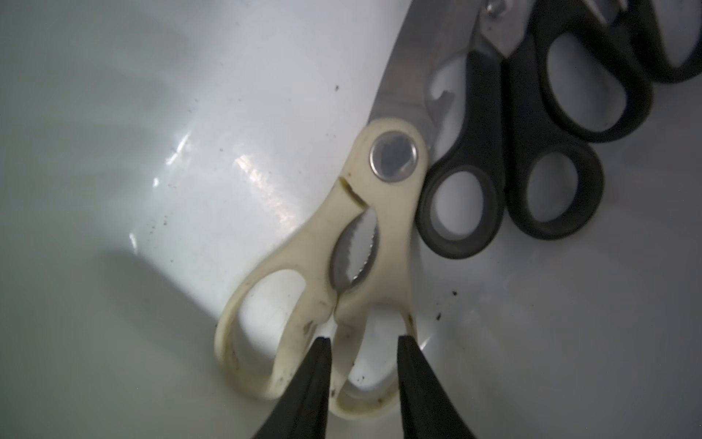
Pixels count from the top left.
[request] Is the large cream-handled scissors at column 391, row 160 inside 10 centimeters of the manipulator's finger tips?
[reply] Yes
